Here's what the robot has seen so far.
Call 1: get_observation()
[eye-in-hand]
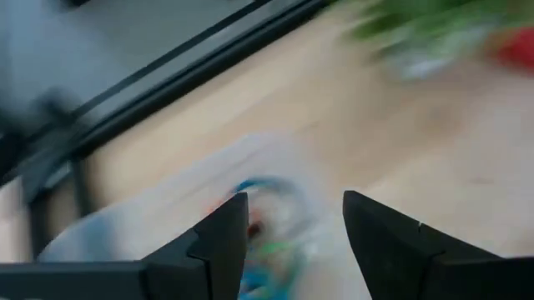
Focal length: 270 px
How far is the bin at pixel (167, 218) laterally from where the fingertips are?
11.5 centimeters to the left

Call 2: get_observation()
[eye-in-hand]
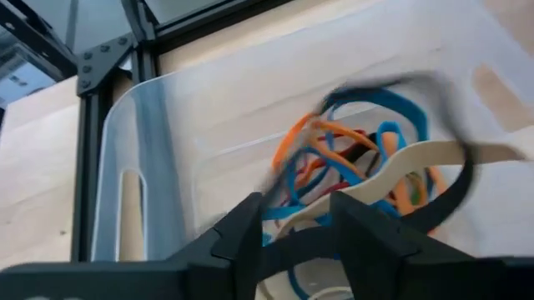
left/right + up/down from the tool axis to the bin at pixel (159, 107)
11.3 centimeters to the left; 0.9 centimeters up

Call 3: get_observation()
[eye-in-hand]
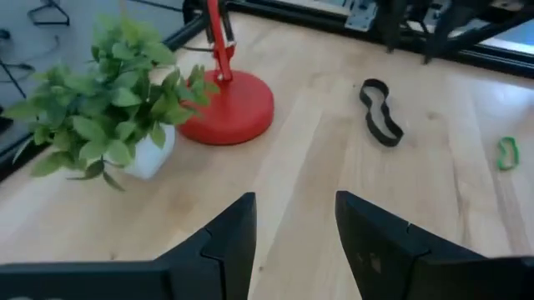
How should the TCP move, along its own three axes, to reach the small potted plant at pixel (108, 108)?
14.1 centimeters to the left; 1.5 centimeters up; 12.1 centimeters forward

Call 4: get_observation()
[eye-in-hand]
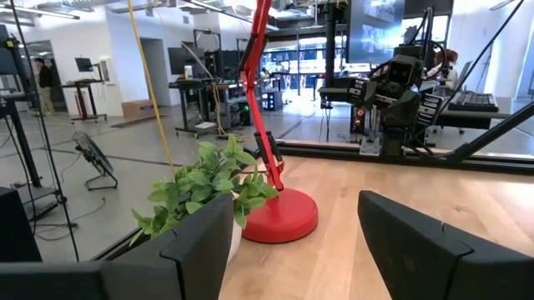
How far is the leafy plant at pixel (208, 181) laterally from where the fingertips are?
7.7 centimeters to the left

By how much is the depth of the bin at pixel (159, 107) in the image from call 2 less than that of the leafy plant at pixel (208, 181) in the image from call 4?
4.5 centimeters

